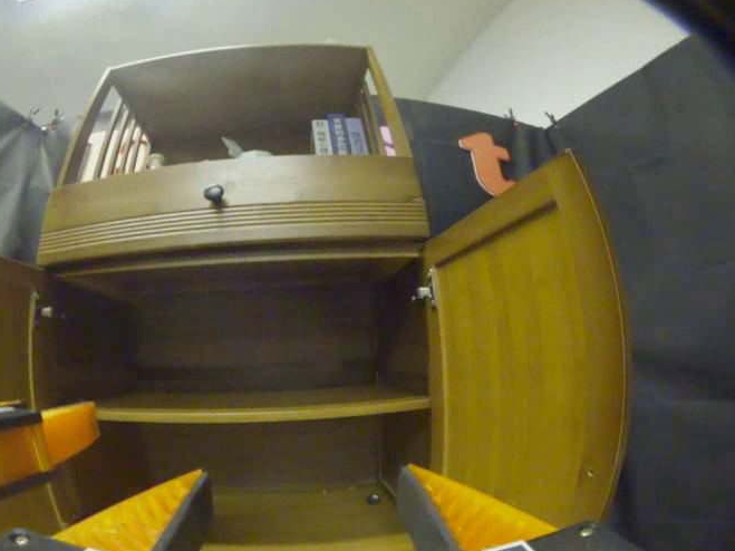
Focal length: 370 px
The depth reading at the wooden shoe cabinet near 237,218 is 423 millimeters.
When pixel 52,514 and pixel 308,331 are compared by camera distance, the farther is pixel 308,331.
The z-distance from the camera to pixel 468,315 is 374 millimeters.
